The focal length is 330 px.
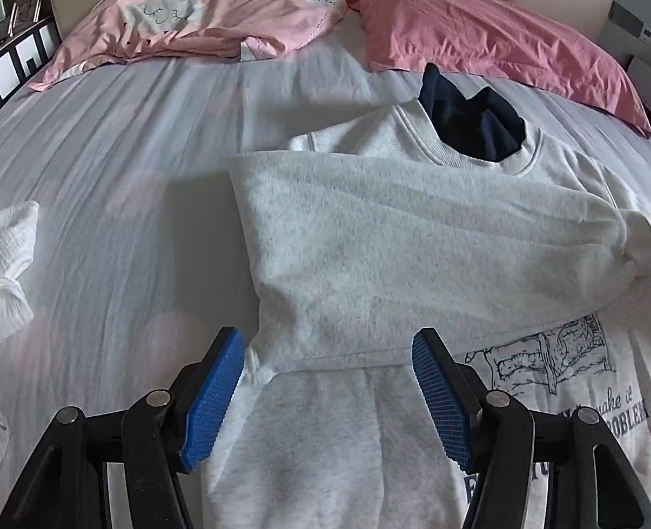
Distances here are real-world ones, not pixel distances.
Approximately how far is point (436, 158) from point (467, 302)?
0.154 m

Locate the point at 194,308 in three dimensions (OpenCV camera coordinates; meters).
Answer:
(-0.096, 0.034, 0.227)

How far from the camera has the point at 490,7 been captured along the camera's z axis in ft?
1.542

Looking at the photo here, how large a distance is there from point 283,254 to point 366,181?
3.75 inches

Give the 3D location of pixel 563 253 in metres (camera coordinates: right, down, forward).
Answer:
(0.213, -0.006, 0.238)

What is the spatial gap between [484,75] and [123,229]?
2.034ft

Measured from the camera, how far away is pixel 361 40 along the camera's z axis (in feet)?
1.728

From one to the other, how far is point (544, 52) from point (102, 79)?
0.882m

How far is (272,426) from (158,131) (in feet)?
1.148

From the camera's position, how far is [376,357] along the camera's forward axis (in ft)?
0.676

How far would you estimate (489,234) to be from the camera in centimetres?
25.6

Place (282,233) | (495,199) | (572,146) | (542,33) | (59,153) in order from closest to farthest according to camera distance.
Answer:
(282,233)
(495,199)
(59,153)
(572,146)
(542,33)

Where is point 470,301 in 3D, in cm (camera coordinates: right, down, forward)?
(10.9, 2.9, 22.9)

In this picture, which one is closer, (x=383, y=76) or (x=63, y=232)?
(x=63, y=232)

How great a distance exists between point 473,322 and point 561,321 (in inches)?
3.49

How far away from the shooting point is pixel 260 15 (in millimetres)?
482

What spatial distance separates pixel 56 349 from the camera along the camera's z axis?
7.68 inches

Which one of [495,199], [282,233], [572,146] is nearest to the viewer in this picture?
[282,233]

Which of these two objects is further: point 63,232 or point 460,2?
point 460,2

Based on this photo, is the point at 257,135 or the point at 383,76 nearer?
the point at 257,135

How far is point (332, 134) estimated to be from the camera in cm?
30.2

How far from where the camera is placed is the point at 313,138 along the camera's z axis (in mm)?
296

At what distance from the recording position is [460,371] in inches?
3.46
